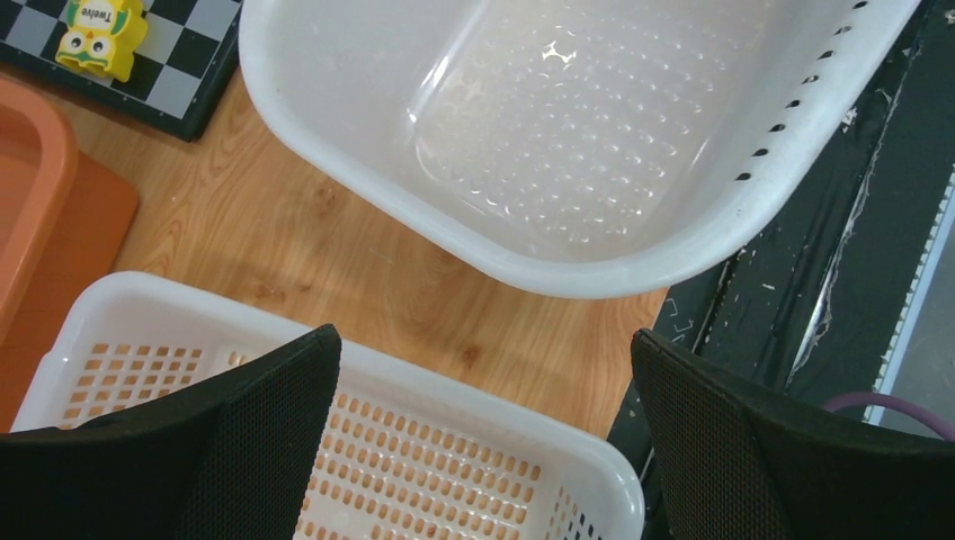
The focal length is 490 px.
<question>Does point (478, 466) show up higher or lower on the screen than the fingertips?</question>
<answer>lower</answer>
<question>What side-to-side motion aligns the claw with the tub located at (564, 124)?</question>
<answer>right by 5.5 centimetres</answer>
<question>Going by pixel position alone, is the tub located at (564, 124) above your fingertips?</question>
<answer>yes</answer>
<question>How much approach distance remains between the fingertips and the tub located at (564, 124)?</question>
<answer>24.1 centimetres</answer>
